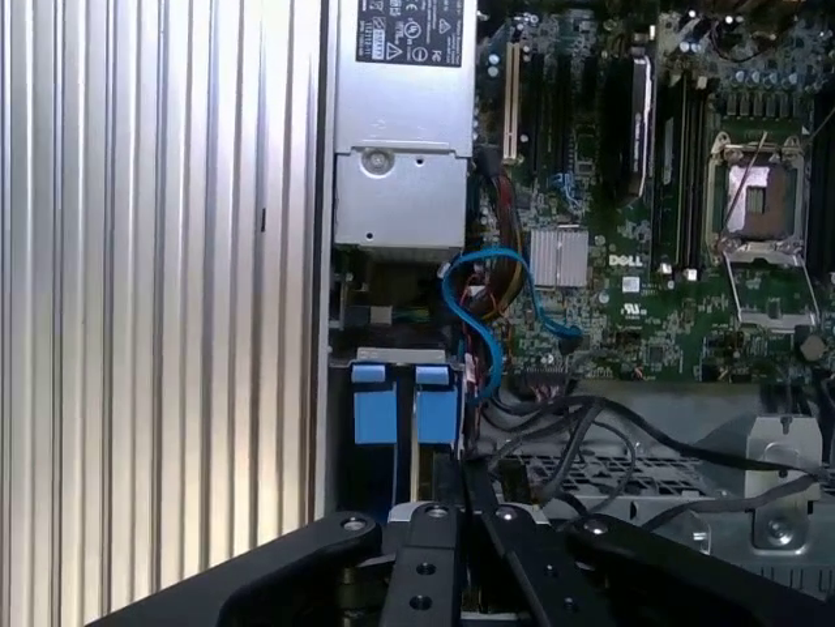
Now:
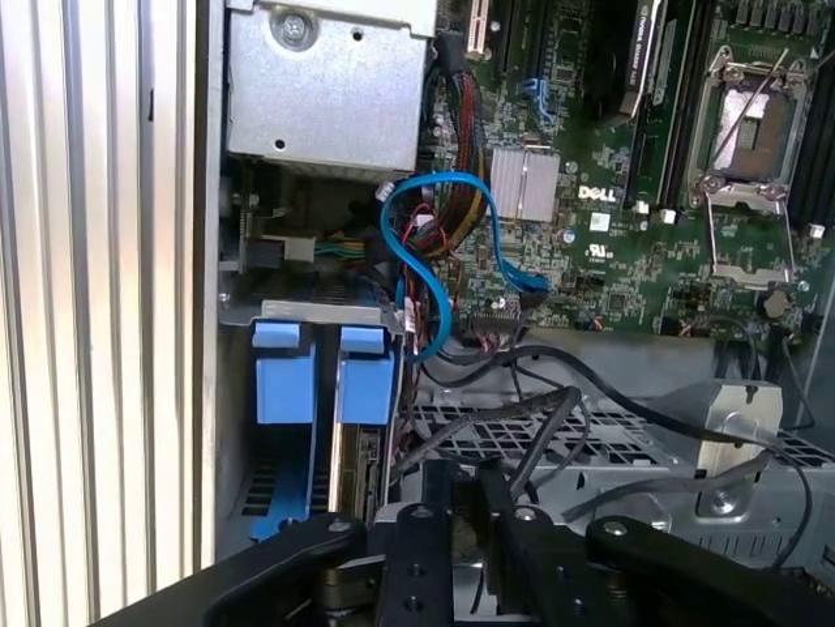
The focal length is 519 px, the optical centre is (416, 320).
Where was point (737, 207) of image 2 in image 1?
[756, 262]
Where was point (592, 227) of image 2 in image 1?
[625, 289]
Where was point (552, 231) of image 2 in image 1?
[589, 295]
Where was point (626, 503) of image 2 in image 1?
[674, 525]
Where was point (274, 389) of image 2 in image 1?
[366, 416]
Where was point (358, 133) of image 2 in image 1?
[422, 224]
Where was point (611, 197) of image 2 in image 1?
[638, 263]
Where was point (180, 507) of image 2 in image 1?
hidden
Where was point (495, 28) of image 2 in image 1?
[524, 139]
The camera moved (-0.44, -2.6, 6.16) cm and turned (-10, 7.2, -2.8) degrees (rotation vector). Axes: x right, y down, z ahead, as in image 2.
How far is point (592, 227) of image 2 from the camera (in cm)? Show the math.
Same point in image 1: (625, 289)
Lens distortion: small
Corrected for the turn = (625, 289) rotated by (10, -7.2, 2.8) degrees = (560, 208)
Parallax in x = 560 - 592 = -32 px
Pixels from centre = 560 - 416 = 144 px
Depth = (focal length * move right - pixels from centre * move ahead) / parallax = (519 * (-0.44) - 144 * 6.16) / (-32) = (-228.36 - 887.04) / (-32) = -1115.4 / (-32) = 34.9 cm
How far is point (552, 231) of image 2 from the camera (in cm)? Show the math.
Same point in image 1: (589, 295)
Lens distortion: small
Corrected for the turn = (589, 295) rotated by (10, -7.2, 2.8) degrees = (525, 212)
Parallax in x = 525 - 552 = -27 px
Pixels from centre = 525 - 416 = 109 px
Depth = (focal length * move right - pixels from centre * move ahead) / parallax = (519 * (-0.44) - 109 * 6.16) / (-27) = (-228.36 - 671.44) / (-27) = -899.8 / (-27) = 33.3 cm
